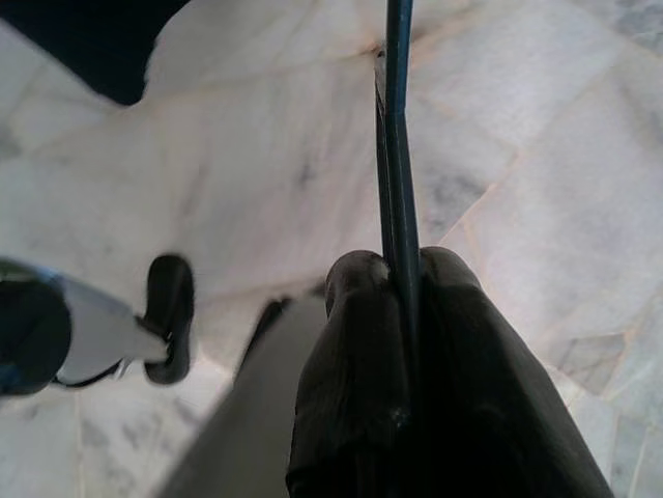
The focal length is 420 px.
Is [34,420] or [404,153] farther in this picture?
[34,420]

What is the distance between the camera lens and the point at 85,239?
63.1cm

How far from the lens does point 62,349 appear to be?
33.1 cm

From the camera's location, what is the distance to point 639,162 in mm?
625

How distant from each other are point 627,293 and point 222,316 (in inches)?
24.24

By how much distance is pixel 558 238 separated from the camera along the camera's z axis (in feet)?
2.06

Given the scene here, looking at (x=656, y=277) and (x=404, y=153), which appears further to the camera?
(x=656, y=277)

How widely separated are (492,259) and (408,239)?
0.59 m

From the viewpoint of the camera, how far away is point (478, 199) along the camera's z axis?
0.62 m

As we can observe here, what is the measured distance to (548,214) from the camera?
0.63 metres

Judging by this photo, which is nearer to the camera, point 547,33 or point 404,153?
point 404,153

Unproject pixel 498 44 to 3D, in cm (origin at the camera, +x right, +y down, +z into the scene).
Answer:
(24.9, -29.4, 62.0)

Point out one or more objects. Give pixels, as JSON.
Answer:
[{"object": "hanger", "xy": [395, 157]}]

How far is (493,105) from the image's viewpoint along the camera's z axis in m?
0.62

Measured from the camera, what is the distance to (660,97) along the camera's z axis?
622 mm

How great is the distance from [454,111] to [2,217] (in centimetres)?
70.1

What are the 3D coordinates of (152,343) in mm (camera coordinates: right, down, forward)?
(-204, 116, 476)

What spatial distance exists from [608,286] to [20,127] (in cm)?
92.2
